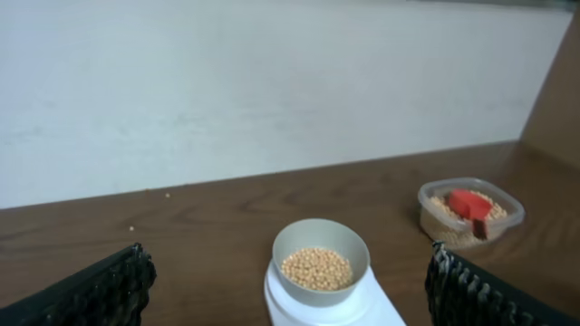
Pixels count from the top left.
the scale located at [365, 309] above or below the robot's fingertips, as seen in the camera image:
below
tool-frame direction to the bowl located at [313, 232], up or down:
down
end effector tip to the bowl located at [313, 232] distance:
32.6 cm
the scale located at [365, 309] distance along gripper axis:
17.5 cm
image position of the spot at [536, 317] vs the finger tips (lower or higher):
lower
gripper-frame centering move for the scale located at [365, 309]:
9.0 cm to the right and 24.9 cm down
